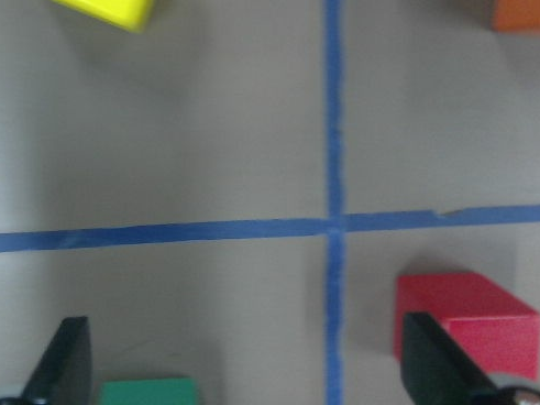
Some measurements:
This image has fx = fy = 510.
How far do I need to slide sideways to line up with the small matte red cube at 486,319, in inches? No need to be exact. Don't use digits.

Right by five inches

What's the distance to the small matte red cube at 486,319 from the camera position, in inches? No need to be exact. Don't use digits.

Ten inches

